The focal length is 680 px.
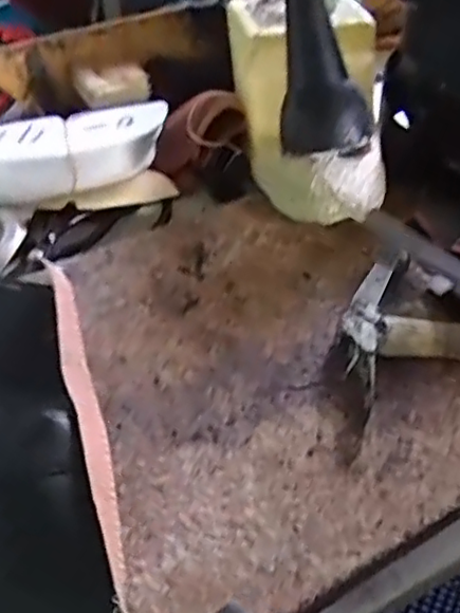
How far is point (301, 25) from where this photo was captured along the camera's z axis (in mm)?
491

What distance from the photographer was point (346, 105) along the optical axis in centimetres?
50.1

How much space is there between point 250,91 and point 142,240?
0.148 metres

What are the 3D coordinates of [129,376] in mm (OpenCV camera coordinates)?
(-64, 46, 447)

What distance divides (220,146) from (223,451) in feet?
0.983

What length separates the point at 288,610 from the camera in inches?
13.50

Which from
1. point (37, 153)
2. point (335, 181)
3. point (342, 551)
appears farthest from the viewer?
point (37, 153)

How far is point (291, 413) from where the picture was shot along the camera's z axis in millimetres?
423

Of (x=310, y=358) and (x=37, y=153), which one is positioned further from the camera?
(x=37, y=153)

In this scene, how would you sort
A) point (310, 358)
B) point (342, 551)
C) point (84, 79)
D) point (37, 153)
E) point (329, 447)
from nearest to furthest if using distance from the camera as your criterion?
point (342, 551) → point (329, 447) → point (310, 358) → point (37, 153) → point (84, 79)

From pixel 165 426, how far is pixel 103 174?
10.18 inches

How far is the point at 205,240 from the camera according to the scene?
0.533 meters

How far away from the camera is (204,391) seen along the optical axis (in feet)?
1.435

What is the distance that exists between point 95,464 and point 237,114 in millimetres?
356

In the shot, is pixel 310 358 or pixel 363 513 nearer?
pixel 363 513

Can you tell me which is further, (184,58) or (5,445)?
(184,58)

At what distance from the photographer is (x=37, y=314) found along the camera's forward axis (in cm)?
47.0

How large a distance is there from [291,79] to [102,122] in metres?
0.192

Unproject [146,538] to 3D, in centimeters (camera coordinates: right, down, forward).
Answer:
(-4.5, 12.6, 37.1)

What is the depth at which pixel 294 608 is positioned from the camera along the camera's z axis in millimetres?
344

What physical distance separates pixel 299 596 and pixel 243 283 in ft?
0.750

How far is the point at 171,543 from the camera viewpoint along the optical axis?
0.370 m

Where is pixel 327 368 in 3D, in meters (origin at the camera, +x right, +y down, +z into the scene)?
(0.064, 0.041, 0.442)
